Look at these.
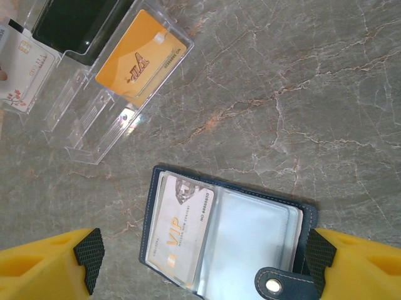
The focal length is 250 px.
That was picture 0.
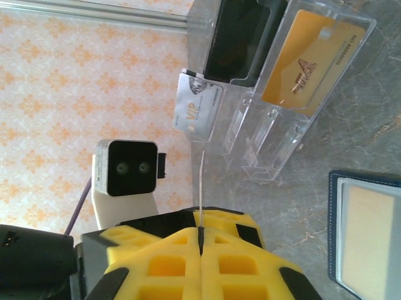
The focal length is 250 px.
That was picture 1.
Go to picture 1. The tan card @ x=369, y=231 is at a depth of 18.5 centimetres.
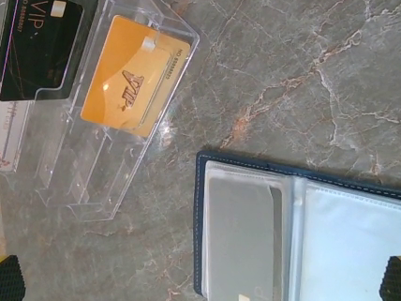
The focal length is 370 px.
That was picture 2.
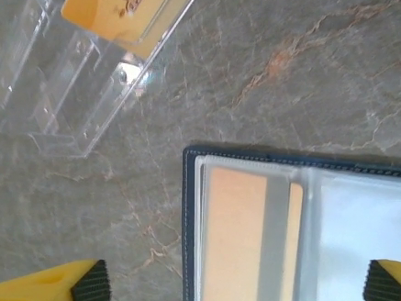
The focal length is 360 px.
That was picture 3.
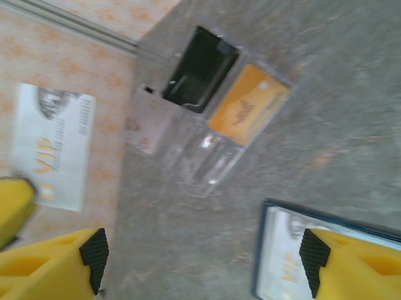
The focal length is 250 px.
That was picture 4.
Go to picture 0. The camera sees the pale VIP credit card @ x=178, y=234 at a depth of 22.3 centimetres.
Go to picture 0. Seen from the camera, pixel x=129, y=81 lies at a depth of 25.7 centimetres.
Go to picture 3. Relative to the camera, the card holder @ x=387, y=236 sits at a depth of 13.8 centimetres.
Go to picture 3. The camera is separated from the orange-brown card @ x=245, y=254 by 18.5 centimetres.
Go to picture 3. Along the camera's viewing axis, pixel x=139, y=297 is 26.2 centimetres out.
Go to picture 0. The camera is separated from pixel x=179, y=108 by 24.9 centimetres.
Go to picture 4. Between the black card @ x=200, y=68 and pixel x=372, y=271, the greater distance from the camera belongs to the black card @ x=200, y=68.
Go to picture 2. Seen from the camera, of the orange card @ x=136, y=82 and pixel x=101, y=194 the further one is pixel x=101, y=194.
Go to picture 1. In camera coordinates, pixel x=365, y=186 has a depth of 18.9 centimetres.
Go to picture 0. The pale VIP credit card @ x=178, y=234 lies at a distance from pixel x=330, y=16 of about 21.5 centimetres.
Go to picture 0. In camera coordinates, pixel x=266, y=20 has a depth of 20.4 centimetres.
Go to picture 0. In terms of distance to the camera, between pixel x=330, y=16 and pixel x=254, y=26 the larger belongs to pixel x=254, y=26.
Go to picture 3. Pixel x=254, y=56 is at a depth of 18.2 centimetres.
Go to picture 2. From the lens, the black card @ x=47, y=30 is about 23.9 centimetres away.
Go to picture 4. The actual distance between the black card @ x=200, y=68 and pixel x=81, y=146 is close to 15.8 centimetres.
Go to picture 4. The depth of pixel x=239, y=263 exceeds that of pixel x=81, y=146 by 11.6 centimetres.
